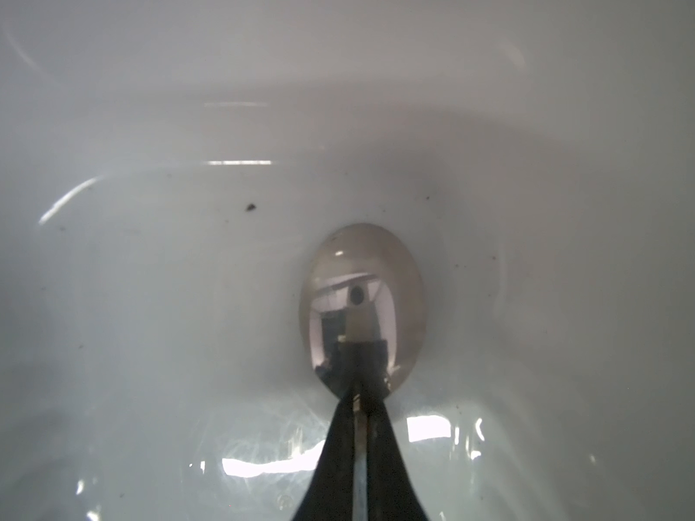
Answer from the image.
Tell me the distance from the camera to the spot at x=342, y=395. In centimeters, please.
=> Around 8.9cm.
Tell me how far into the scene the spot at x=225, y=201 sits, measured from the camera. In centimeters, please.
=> Around 8.1cm.
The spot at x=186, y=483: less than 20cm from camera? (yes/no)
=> Yes.
